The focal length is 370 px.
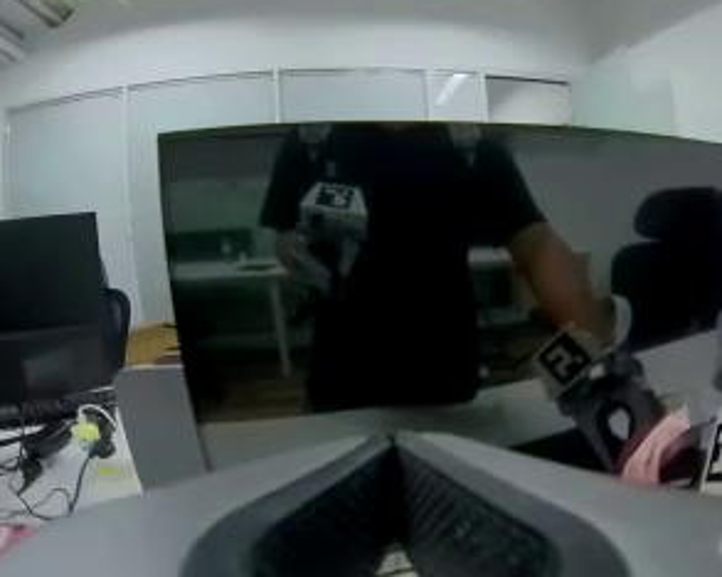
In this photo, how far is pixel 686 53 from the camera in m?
1.791

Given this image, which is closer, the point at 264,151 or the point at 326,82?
the point at 264,151

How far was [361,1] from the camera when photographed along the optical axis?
2439 mm

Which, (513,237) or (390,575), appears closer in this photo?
(513,237)

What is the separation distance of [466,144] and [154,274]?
9.435 feet

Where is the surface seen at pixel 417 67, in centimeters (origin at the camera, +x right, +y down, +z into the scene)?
(43.7, -173.6, 259.7)

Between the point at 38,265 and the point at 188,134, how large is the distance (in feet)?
2.204

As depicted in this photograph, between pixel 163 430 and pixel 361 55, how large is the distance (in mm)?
2898

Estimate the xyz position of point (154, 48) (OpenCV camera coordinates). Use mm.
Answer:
(-1628, -1820, 2326)

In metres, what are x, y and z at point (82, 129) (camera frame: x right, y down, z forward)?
(-2.186, -1.191, 2.362)

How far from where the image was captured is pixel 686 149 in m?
0.271

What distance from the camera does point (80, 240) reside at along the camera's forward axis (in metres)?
0.656

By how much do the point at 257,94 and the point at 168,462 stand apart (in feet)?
8.881

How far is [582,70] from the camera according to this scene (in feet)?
9.035

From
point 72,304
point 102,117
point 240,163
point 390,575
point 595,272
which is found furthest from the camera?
point 102,117

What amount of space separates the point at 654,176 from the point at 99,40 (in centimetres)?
360.2

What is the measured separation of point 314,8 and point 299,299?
307.6 cm

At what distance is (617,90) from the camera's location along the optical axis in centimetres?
219.7

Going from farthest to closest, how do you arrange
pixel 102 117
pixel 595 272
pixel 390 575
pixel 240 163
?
pixel 102 117, pixel 390 575, pixel 595 272, pixel 240 163

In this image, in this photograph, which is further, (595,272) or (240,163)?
(595,272)

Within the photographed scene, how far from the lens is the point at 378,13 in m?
2.476

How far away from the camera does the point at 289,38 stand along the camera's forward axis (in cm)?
244.0

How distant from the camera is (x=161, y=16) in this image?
2.280 meters
